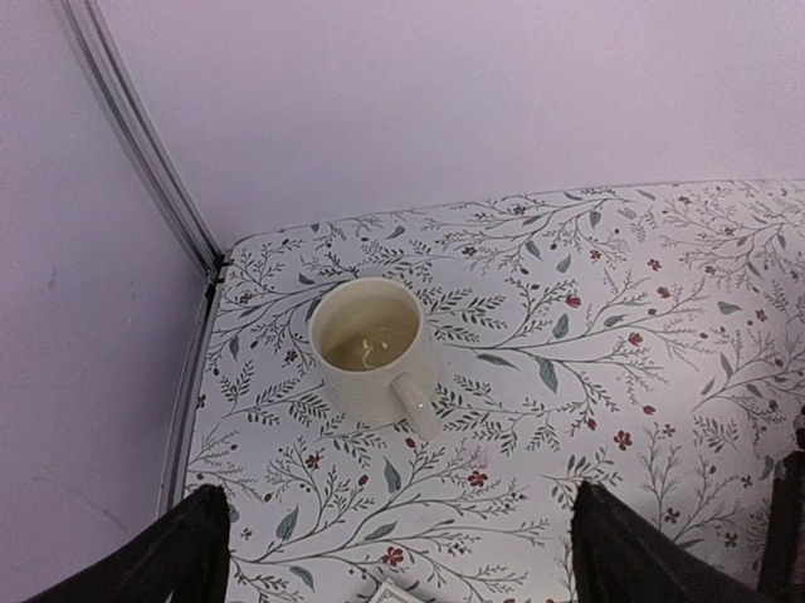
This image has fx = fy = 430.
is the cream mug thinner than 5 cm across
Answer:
No.
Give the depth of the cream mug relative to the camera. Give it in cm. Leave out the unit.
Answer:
39
